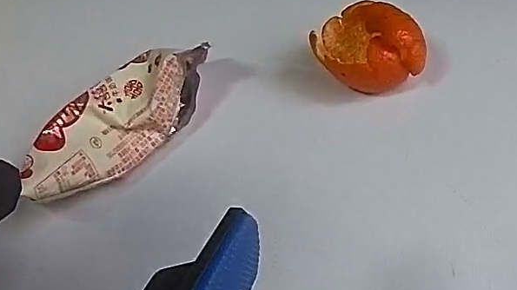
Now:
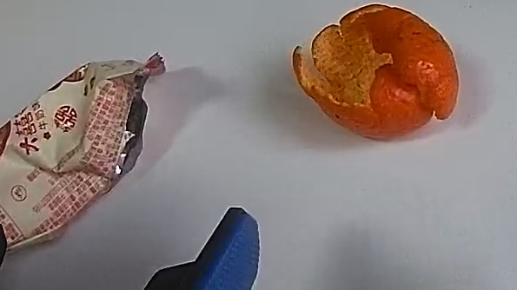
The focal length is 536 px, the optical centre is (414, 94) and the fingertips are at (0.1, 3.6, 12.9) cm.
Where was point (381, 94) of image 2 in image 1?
[373, 54]
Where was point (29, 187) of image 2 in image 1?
[103, 139]
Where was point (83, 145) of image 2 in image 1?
[151, 105]
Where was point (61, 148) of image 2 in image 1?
[131, 109]
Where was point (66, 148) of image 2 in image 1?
[135, 109]
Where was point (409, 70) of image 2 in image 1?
[392, 37]
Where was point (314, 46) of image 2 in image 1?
[323, 31]
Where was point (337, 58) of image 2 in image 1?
[339, 41]
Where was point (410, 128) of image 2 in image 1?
[394, 83]
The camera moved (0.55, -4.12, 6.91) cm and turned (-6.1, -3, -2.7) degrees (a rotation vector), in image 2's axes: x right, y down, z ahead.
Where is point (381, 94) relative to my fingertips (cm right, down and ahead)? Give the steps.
Match in image 1: (373, 54)
Lens distortion: small
With the camera's turn undone = (373, 54) rotated by (6.1, 3, 2.7) degrees = (404, -5)
Parallax in y = -5 − 94 = -99 px
Pixels from centre = -5 − 94 = -99 px
Depth = (focal length × move down − pixels from centre × move ahead) / parallax = (536 × (-4.12) − (-99) × 6.91) / (-99) = (-2208.32 − (-684.09)) / (-99) = -1524.23 / (-99) = 15.4 cm
Right of the camera = (x − centre x) × depth / focal length = (381 − 414) × 15.4 / 536 = -0.9 cm
Down from the camera = (y − centre y) × depth / focal length = (94 − 94) × 15.4 / 536 = 0.0 cm
Offset = (right, down, depth) − fingertips = (-0.9, 0.0, 15.4) − (0.1, 3.6, 12.9) = (-1.0, -3.6, 2.5) cm
If I closed now, would that point be between the fingertips? no
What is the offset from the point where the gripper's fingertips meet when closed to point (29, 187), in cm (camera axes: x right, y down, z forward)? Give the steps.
Match in image 1: (103, 139)
Lens distortion: too large to triangulate
Depth by eye ≈ 14.9 cm
Right of the camera ≈ -13.4 cm
Down from the camera ≈ 3.2 cm
Offset = (right, down, depth) − fingertips = (-13.4, 3.2, 14.9) − (0.1, 3.6, 12.9) = (-13.5, -0.4, 2.0) cm
If I closed now, would that point be between the fingertips? no
